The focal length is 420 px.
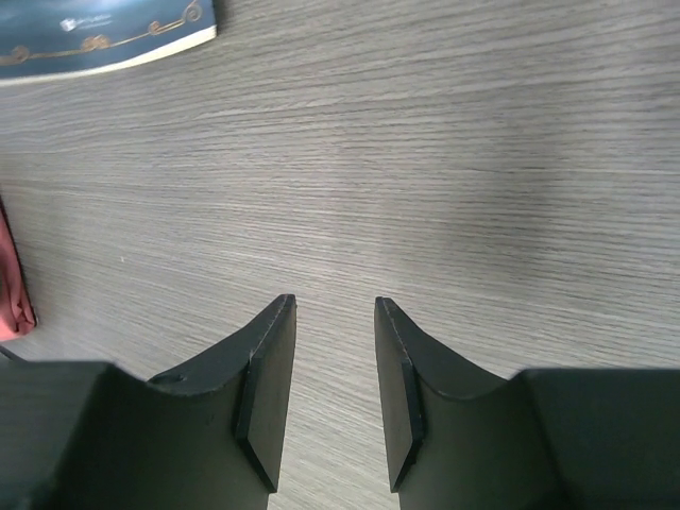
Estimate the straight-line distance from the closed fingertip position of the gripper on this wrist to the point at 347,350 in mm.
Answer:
83

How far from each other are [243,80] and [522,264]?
170mm

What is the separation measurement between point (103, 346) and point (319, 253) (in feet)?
0.934

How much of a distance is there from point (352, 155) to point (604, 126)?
102 millimetres

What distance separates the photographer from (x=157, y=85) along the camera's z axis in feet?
0.871

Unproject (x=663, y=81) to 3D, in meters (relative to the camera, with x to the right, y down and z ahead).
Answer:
(0.101, -0.055, 0.130)

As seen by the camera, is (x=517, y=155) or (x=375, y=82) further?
(x=375, y=82)

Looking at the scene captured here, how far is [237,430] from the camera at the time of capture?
6.9 cm

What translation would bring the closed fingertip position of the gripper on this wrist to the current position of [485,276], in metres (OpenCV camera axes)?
(0.063, -0.009, 0.026)

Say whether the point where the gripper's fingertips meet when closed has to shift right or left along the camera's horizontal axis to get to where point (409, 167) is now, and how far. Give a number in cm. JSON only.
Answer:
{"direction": "right", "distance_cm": 3.3}

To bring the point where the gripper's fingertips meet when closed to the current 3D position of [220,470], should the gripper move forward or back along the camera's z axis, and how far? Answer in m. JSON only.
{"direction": "back", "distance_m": 0.084}

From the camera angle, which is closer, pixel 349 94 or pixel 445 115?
pixel 445 115

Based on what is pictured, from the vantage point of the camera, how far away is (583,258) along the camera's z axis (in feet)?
0.501

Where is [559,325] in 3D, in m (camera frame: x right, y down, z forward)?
(0.086, 0.028, 0.162)

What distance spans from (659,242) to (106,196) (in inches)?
13.90

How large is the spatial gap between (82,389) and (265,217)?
0.208 metres

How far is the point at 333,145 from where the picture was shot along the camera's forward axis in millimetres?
202

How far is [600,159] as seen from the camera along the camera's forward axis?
143 mm

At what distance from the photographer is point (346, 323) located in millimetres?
221

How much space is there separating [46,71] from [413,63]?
214 mm

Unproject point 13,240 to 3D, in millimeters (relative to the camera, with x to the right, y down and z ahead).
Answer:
(-365, -15, 458)

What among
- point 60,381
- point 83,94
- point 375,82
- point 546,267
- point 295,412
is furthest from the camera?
point 83,94

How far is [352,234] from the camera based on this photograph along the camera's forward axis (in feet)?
0.680

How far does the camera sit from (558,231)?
0.155 meters

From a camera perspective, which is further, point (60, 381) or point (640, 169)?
point (640, 169)

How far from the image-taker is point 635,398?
0.109 ft

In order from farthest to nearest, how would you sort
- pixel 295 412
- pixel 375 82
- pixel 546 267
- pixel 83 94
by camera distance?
pixel 83 94, pixel 295 412, pixel 375 82, pixel 546 267
